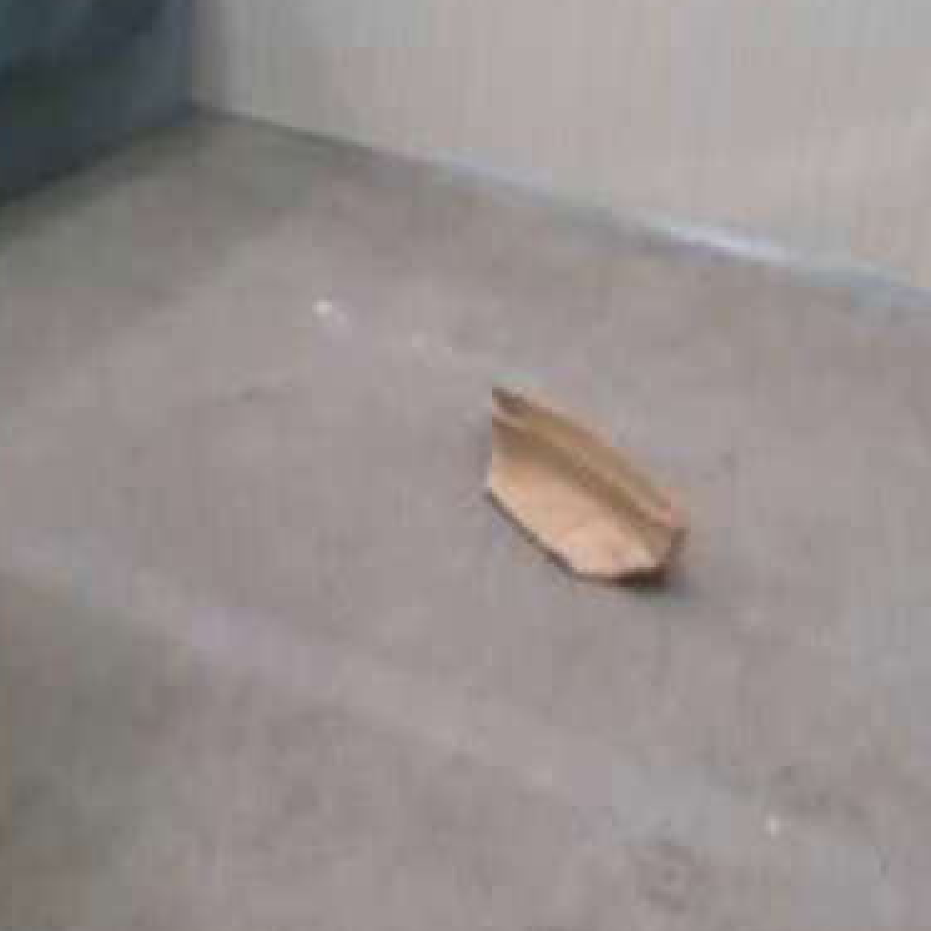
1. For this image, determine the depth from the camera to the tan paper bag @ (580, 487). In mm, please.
900
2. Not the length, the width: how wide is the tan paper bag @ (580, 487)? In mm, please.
86
